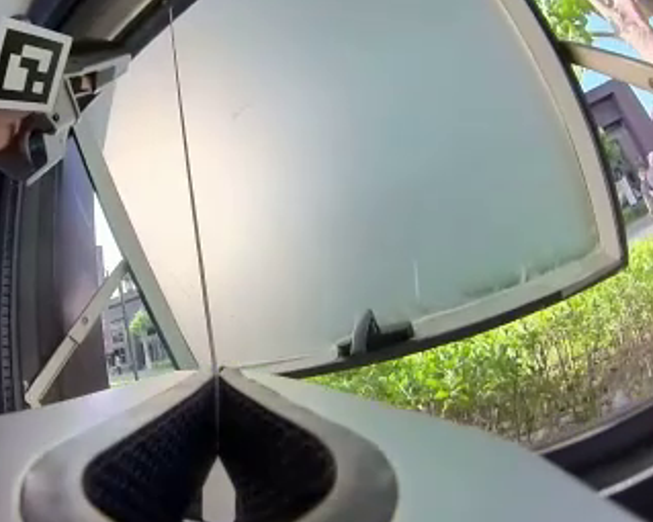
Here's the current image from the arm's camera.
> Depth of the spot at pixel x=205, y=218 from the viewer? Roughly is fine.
~52 centimetres
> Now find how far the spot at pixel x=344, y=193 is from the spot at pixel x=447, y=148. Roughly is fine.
~16 centimetres
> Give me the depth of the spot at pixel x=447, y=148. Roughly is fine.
~44 centimetres
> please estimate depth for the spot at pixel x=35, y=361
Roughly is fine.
~32 centimetres
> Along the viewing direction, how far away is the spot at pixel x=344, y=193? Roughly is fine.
~47 centimetres
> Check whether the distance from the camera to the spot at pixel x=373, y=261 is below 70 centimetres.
yes
